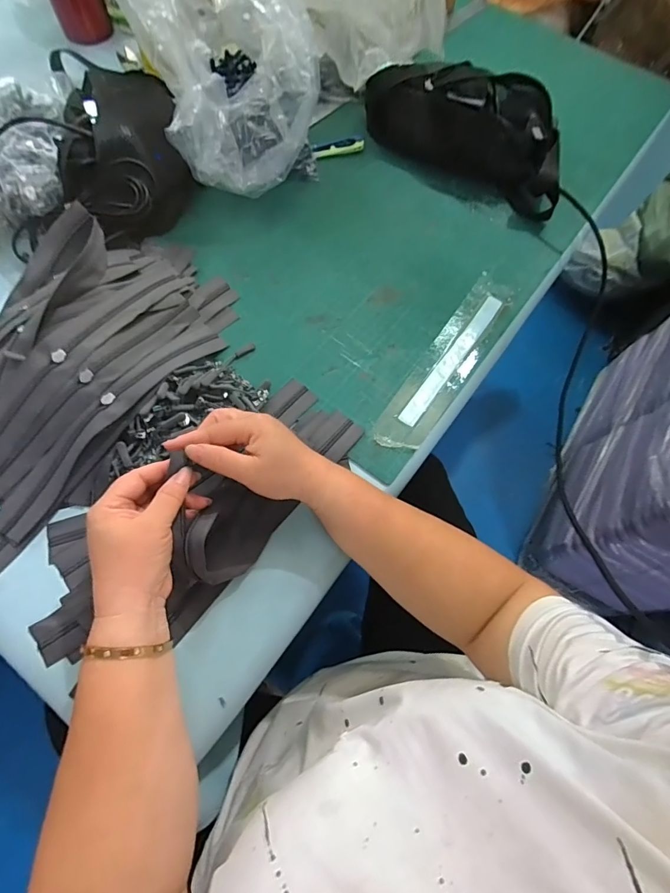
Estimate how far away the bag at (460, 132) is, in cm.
59.1
